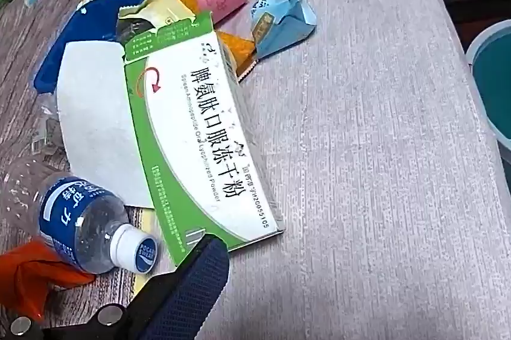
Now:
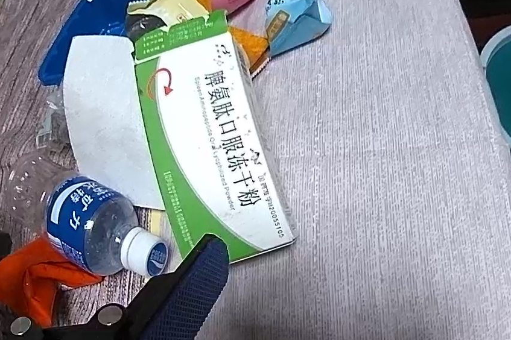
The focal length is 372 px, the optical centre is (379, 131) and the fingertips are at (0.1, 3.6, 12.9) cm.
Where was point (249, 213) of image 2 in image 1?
[234, 204]
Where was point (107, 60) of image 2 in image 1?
[98, 64]
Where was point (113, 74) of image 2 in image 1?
[104, 76]
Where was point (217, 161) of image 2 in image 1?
[203, 154]
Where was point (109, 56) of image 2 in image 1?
[100, 60]
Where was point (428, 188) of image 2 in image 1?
[414, 178]
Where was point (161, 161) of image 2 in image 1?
[150, 156]
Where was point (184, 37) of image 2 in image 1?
[172, 37]
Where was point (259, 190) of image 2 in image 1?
[243, 181]
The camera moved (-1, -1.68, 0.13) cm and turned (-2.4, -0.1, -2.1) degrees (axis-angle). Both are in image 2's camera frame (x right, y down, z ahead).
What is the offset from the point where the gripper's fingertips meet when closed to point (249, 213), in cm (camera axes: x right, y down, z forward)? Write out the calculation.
In image 1: (234, 204)
Lens distortion: noticeable, but triangulation still works here
Without the rotation = (234, 204) rotated by (2.4, 0.1, 2.1) degrees = (233, 183)
Shift in y = 183 - 213 = -30 px
Pixels from centre = 183 - 131 = 52 px
Depth = (focal length × move down - pixels from centre × move ahead) / shift = (372 × (-1.68) - 52 × 0.13) / (-30) = (-624.96 - 6.76) / (-30) = -631.72 / (-30) = 21.1 cm
Right of the camera ≈ -7.8 cm
Down from the camera ≈ 5.0 cm
From the fingertips = (right, down, depth) - fingertips = (-7.8, 5.0, 21.1) - (0.1, 3.6, 12.9) = (-7.9, 1.4, 8.2) cm
Between the fingers? no
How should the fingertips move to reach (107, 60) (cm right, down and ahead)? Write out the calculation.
In image 1: (98, 64)
Lens distortion: too large to triangulate
Depth by eye ≈ 23.8 cm
Right of the camera ≈ -22.0 cm
Down from the camera ≈ -5.7 cm
From the fingertips = (right, down, depth) - fingertips = (-22.0, -5.7, 23.8) - (0.1, 3.6, 12.9) = (-22.1, -9.3, 10.9) cm
Between the fingers? no
